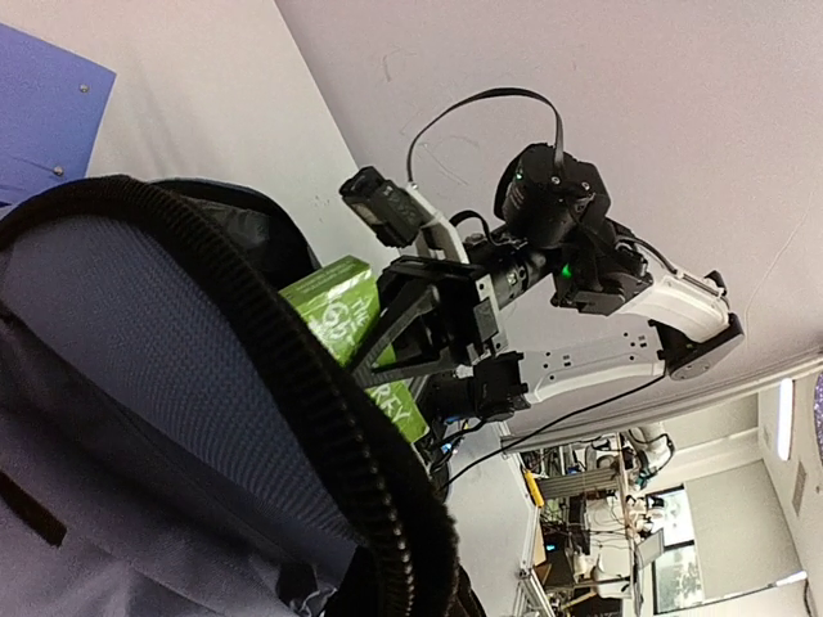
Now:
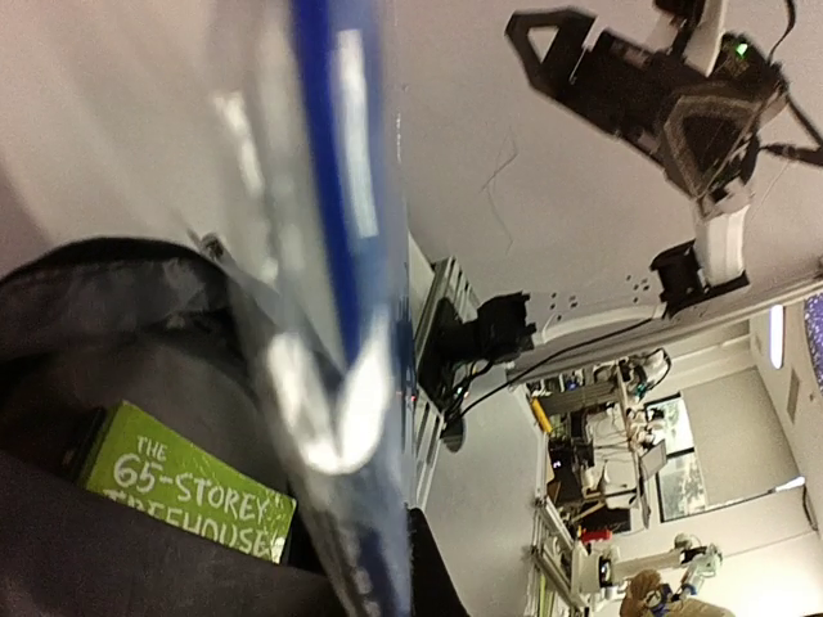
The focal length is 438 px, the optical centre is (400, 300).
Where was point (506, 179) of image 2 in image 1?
hidden
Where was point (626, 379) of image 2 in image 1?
[628, 467]
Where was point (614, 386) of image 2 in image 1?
[615, 473]
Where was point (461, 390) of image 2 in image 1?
[450, 445]
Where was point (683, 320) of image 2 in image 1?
[687, 391]
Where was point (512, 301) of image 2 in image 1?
[505, 360]
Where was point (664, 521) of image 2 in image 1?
[657, 613]
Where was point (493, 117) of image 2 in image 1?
hidden
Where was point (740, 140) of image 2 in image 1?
moved
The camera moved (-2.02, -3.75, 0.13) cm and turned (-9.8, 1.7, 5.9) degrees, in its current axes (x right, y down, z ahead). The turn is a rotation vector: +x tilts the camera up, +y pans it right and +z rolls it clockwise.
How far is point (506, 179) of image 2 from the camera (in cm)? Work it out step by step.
In image 1: hidden, so can't triangulate
Depth ≈ 67.5 cm
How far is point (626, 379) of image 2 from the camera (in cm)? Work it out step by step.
In image 1: (628, 467)
Lens distortion: too large to triangulate
Depth ≈ 295.1 cm
